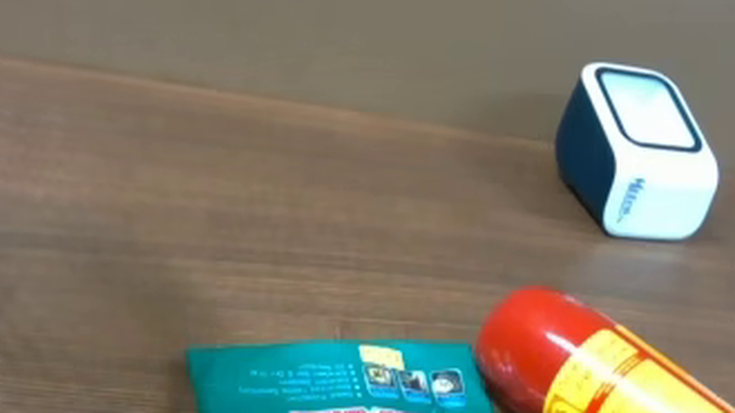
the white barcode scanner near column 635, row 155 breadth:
11.9 cm.
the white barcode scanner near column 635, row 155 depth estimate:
50.6 cm.
